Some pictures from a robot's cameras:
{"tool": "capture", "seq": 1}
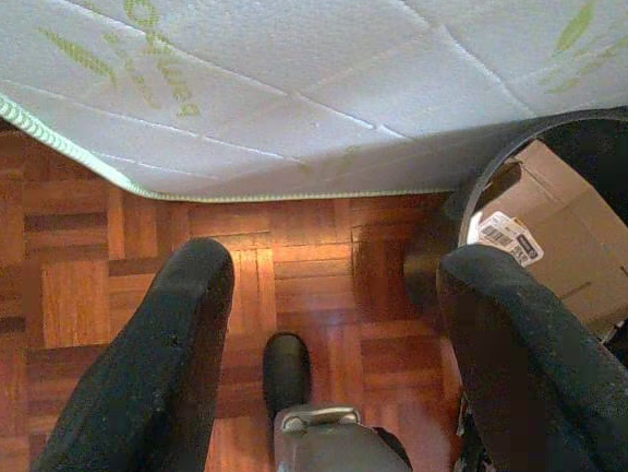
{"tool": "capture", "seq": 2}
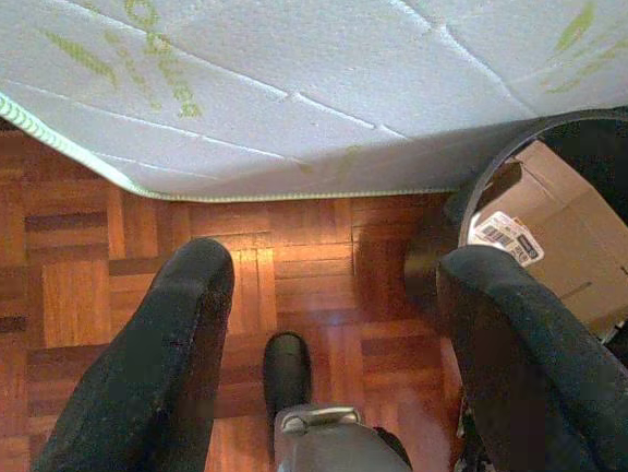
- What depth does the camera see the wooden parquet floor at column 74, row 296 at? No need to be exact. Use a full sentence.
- From the viewpoint of this photo, the wooden parquet floor at column 74, row 296 is 635 mm away.
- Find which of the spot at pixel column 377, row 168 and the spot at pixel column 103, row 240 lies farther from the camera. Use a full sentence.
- Given the spot at pixel column 377, row 168 and the spot at pixel column 103, row 240, the farther one from the lens is the spot at pixel column 103, row 240.
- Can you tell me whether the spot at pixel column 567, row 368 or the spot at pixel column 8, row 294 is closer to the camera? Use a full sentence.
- Between the spot at pixel column 567, row 368 and the spot at pixel column 8, row 294, the one closer to the camera is the spot at pixel column 567, row 368.
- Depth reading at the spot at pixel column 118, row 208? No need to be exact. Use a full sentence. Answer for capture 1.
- From where the picture was taken, the spot at pixel column 118, row 208 is about 646 mm away.
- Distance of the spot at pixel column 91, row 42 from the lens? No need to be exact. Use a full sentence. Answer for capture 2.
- The distance from the camera to the spot at pixel column 91, row 42 comes out to 231 mm.
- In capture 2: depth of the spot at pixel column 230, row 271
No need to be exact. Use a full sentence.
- Measured from the camera, the spot at pixel column 230, row 271 is 101 mm away.
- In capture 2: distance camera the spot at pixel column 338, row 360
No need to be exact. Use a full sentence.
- The spot at pixel column 338, row 360 has a depth from the camera of 661 mm.
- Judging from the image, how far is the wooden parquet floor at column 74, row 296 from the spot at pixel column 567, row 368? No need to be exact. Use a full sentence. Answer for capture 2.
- distance from the wooden parquet floor at column 74, row 296 to the spot at pixel column 567, row 368 is roughly 696 mm
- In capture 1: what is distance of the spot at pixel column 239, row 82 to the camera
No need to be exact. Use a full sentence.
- The spot at pixel column 239, row 82 lies at roughly 285 mm from the camera.
